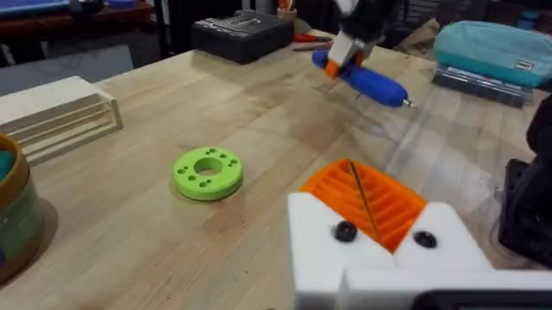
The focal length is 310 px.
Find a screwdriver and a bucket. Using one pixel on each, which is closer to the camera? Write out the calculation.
Screwdriver: pixel (376, 86), depth ≈ 51.3 cm
Bucket: pixel (20, 213), depth ≈ 27.4 cm
Depths: 27.4 < 51.3
Closer: bucket
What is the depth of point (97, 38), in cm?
139.9
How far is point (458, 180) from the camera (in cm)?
45.8
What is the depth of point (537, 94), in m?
0.729
